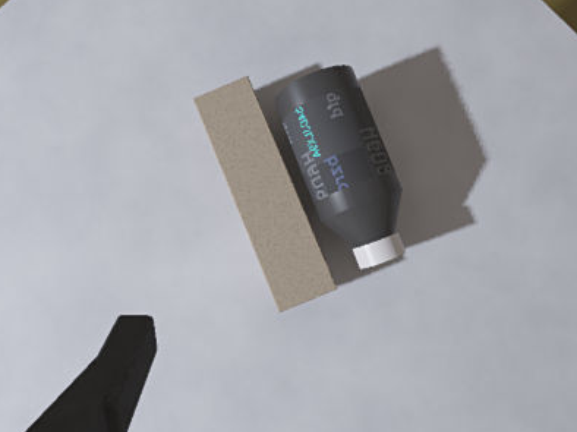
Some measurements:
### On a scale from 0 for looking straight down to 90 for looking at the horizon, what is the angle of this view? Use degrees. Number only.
4

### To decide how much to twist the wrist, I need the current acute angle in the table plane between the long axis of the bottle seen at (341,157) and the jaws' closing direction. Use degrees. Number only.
69

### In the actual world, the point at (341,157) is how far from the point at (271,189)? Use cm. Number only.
5

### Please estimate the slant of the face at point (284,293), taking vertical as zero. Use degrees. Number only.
90

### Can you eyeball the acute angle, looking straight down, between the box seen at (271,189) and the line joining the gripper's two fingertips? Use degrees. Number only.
67

